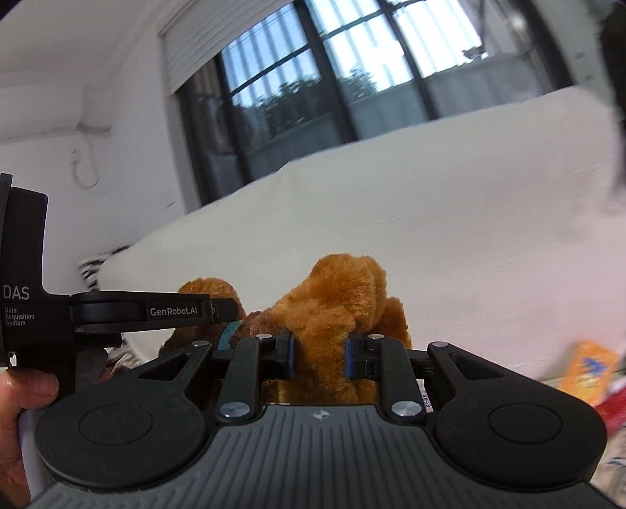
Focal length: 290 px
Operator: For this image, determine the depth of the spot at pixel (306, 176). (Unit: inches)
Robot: 22.6 inches.
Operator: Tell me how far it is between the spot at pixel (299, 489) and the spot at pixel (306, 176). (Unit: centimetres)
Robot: 57.7 centimetres.
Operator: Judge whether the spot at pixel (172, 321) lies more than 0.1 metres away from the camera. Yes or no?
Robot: Yes.
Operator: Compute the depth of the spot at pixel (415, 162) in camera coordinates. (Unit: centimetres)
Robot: 45.2 centimetres.
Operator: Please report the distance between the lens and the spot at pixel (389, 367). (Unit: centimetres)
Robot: 7.7 centimetres.
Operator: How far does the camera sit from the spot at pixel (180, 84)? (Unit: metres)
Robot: 1.217 metres.
